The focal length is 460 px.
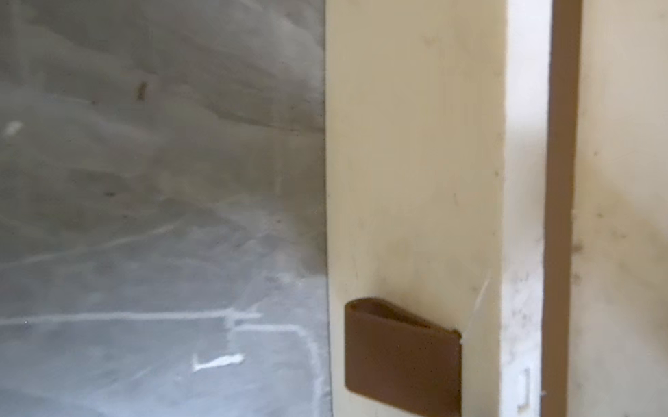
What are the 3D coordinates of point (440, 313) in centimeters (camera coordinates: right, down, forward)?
(2.4, 2.2, 10.0)

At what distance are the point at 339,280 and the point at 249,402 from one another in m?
0.042

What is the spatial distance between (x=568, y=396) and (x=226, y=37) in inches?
4.84

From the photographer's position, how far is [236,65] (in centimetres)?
13.7

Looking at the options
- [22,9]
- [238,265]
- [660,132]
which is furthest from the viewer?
[238,265]

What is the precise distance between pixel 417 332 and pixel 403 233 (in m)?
0.023

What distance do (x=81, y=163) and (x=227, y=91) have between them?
3.6 cm

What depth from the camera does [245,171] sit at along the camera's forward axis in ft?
0.462

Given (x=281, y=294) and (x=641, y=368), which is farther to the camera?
(x=281, y=294)

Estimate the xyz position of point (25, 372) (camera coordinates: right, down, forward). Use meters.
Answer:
(-0.064, 0.034, 0.125)

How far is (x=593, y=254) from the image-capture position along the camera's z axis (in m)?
0.091

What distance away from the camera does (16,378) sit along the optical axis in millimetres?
124

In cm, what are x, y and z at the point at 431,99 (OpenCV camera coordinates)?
(2.2, -2.3, 10.0)

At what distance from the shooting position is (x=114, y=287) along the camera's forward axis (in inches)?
5.13

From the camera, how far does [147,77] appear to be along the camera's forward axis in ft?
0.421

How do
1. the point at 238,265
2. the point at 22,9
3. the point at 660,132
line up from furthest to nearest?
the point at 238,265
the point at 22,9
the point at 660,132

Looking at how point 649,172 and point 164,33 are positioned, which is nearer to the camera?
point 649,172

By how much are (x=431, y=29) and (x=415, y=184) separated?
0.108 feet

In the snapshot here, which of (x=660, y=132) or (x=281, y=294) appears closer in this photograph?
(x=660, y=132)

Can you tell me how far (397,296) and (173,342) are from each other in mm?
61

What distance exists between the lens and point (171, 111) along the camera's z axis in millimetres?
131

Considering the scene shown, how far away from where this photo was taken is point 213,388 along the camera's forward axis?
0.471 feet

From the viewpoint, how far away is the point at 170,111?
0.131m
